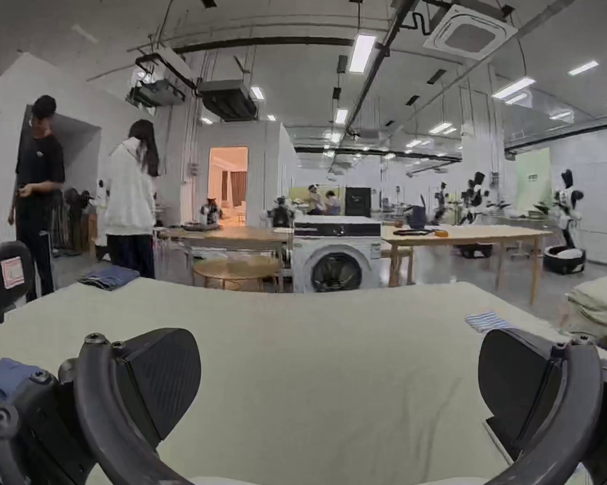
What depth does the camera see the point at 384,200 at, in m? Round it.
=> 8.4 m
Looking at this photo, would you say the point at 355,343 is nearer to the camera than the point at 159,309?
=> Yep
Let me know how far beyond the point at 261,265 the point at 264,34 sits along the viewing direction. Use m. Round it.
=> 2.7 m
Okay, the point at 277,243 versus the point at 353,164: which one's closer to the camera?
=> The point at 277,243
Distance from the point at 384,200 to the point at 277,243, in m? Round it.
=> 7.5 m
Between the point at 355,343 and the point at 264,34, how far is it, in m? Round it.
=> 7.0 m
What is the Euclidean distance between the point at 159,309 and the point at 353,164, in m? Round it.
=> 8.6 m
